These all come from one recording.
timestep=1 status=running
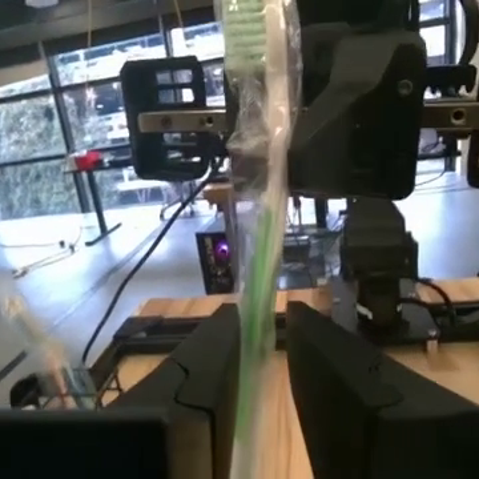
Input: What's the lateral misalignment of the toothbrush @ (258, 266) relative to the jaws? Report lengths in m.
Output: left: 0.002 metres
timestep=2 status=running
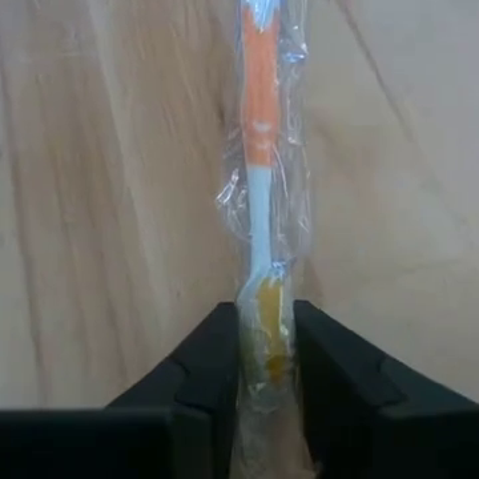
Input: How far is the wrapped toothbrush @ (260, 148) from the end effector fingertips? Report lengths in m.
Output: 0.050 metres
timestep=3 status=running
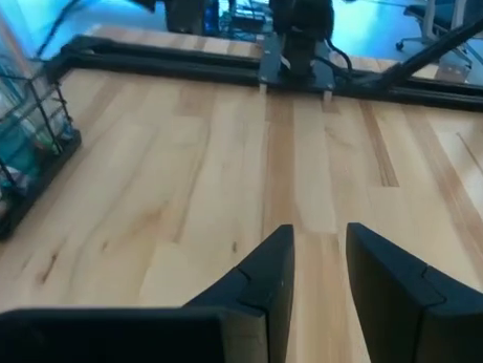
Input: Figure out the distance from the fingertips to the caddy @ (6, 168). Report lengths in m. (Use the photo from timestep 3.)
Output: 0.320 metres
